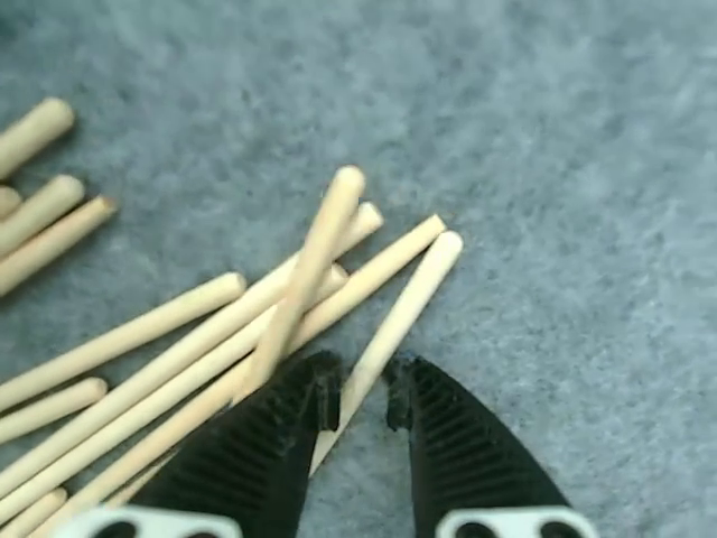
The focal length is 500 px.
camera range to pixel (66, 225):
9.9 cm
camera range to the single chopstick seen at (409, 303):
10.7 cm
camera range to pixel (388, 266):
10.3 cm
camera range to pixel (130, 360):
11.8 cm
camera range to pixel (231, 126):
9.4 cm
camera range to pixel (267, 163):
9.7 cm
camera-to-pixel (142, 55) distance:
8.9 cm
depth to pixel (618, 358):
11.6 cm
